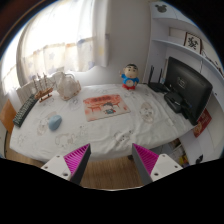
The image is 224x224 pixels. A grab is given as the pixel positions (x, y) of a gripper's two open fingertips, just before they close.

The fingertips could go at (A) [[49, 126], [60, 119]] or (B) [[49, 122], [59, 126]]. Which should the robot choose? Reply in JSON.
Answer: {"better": "B", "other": "slips"}

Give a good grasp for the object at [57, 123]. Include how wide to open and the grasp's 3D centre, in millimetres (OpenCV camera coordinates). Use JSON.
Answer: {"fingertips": [[48, 125], [61, 124]], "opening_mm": 88, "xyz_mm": [-310, 70, 390]}

